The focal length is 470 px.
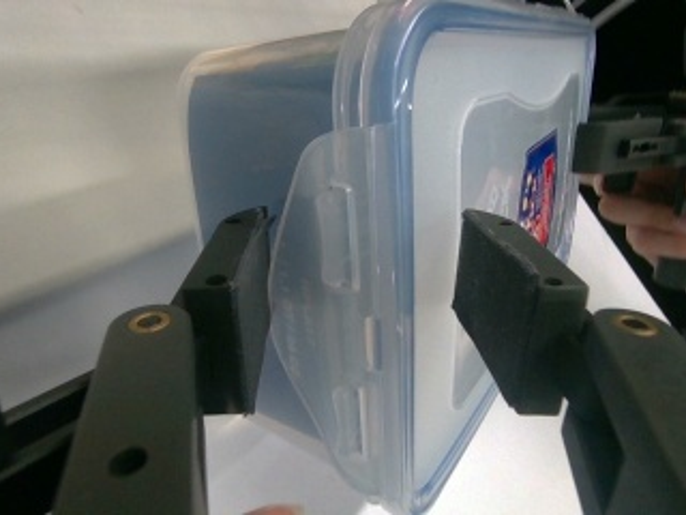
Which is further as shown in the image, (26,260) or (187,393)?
(26,260)

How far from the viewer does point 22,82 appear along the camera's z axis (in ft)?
0.495

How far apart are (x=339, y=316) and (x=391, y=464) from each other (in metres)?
0.039

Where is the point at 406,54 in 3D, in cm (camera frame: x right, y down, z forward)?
(1.1, -3.7, 8.4)

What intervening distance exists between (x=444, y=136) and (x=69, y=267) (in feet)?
0.381

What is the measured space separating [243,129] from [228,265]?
41 millimetres

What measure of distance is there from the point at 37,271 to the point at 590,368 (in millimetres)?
142

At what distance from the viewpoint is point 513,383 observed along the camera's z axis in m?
0.083

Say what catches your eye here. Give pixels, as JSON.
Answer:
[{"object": "container", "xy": [479, 162]}]

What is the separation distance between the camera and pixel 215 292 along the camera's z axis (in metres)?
0.074

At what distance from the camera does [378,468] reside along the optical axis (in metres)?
0.111

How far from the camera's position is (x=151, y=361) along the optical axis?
0.060 meters

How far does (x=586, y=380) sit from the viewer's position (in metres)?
0.071

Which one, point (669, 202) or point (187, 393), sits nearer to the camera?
point (187, 393)

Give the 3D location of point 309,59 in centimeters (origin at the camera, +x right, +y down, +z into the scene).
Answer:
(-0.7, -4.0, 9.4)

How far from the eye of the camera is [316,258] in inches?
3.92

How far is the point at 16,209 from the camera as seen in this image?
0.136 m

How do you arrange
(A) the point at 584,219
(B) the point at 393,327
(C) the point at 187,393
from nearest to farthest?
(C) the point at 187,393 < (B) the point at 393,327 < (A) the point at 584,219
